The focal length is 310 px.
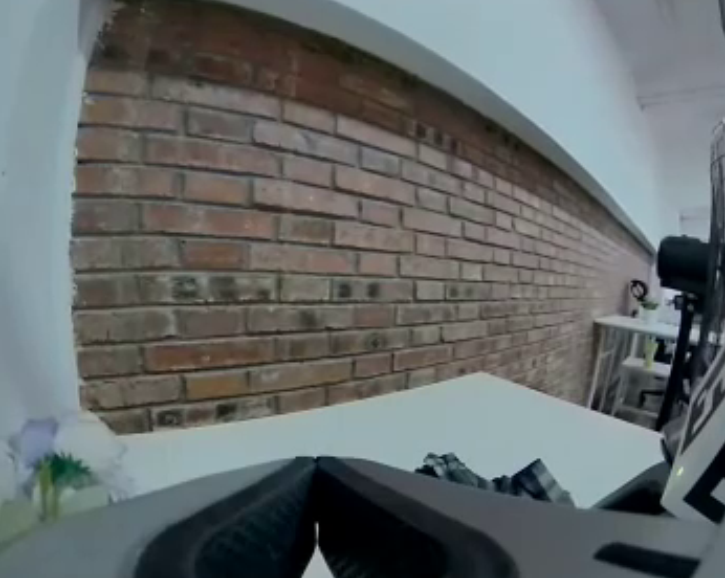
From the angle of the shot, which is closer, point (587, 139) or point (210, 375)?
point (210, 375)

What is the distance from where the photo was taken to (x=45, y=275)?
294mm

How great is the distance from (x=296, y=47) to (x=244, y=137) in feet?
0.804

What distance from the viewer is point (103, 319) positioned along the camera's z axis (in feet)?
1.301

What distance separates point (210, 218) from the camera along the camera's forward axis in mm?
494

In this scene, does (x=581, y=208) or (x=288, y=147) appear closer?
(x=288, y=147)

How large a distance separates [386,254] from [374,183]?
165 millimetres

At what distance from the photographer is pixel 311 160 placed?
0.603 m

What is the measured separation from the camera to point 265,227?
21.84 inches

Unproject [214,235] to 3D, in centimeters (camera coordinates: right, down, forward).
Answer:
(-25.2, -9.5, 50.1)

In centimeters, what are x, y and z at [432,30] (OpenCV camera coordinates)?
(16.6, -55.4, 57.8)

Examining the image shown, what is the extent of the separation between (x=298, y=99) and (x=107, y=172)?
38.5 cm

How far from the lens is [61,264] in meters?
0.341

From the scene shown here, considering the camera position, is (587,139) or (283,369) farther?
(587,139)

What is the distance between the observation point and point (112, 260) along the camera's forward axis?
401 millimetres

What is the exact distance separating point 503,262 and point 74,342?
116.8 centimetres

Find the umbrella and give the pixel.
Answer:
[491, 478]

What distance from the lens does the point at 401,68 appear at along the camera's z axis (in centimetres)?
66.1
